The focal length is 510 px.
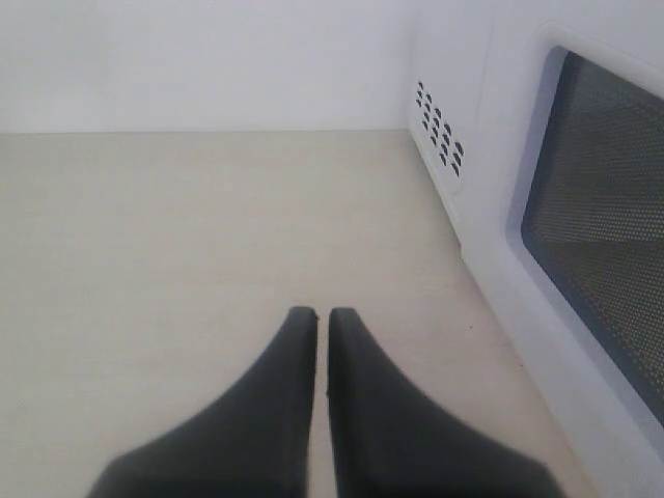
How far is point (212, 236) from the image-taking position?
0.462 metres

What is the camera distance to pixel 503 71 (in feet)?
1.085

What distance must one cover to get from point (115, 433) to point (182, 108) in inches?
17.10

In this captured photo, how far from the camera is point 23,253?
440 mm

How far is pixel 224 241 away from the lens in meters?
0.456

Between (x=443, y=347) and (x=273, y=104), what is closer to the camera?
(x=443, y=347)

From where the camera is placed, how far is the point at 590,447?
257 millimetres

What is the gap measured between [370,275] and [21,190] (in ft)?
1.237

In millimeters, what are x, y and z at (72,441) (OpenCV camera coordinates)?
(-146, 122, 291)

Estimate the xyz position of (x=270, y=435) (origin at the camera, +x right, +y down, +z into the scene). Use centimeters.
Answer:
(-0.7, 2.6, 6.4)

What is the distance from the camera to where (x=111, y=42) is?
586 millimetres

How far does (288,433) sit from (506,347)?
0.316m

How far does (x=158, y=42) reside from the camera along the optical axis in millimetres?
588

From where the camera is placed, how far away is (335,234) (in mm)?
463

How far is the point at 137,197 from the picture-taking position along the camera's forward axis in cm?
51.8

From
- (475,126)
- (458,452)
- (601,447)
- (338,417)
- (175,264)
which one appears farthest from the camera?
(175,264)

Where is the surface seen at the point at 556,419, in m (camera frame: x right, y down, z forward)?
(0.130, 0.111, 0.296)

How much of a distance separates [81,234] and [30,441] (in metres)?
0.214

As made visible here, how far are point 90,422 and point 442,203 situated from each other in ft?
1.155

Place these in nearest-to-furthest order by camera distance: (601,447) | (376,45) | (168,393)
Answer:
1. (601,447)
2. (168,393)
3. (376,45)

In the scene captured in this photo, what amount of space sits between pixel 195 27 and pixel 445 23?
28.3cm

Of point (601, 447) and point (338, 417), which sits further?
point (601, 447)

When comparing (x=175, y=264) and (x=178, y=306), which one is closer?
(x=178, y=306)
